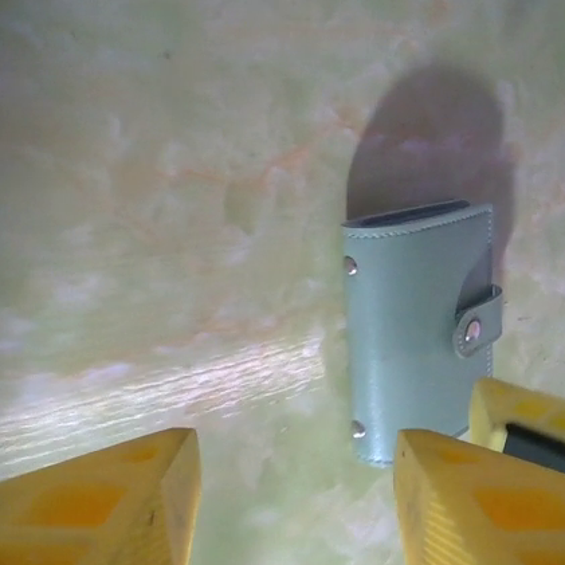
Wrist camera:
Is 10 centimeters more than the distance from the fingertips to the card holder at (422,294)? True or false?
False

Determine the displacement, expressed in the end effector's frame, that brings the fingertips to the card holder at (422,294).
Right 5.1 centimeters, down 4.6 centimeters, forward 11.3 centimeters

